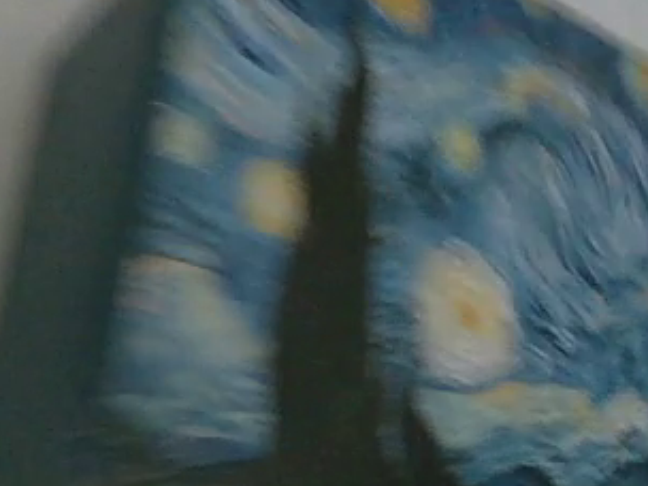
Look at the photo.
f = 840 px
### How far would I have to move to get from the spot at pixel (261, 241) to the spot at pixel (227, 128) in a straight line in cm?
1.7 centimetres

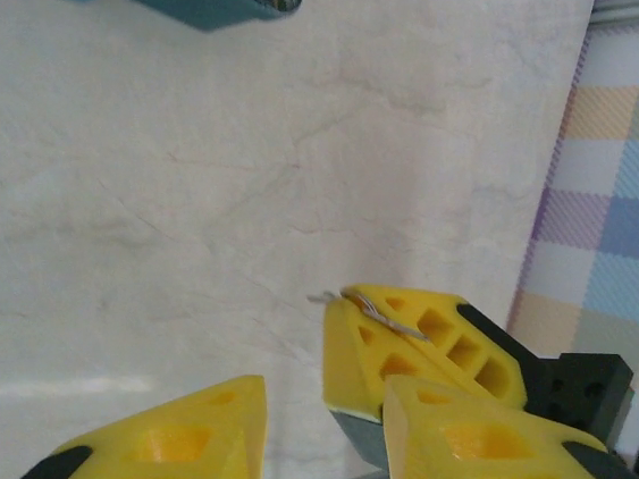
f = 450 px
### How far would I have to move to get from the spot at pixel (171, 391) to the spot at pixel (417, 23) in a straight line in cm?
36.2 centimetres

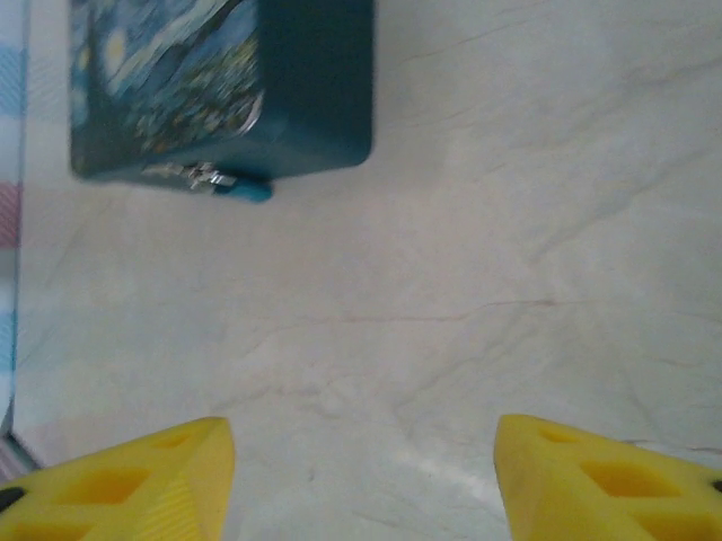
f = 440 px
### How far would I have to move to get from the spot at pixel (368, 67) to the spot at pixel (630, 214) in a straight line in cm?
13.3 centimetres

